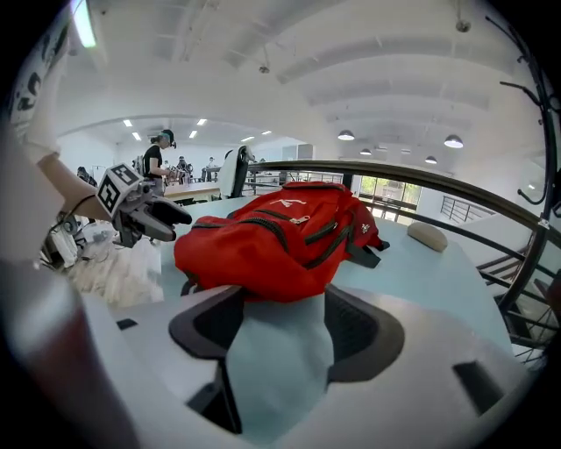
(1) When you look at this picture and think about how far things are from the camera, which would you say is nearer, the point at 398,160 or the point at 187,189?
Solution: point at 187,189
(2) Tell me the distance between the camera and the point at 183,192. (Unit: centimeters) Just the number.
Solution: 117
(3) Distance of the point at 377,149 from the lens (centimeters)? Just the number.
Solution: 506
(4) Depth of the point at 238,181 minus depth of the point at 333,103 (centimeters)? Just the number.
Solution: -237
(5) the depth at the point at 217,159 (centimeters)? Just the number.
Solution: 661
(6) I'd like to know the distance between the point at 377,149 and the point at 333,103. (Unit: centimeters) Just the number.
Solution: 324
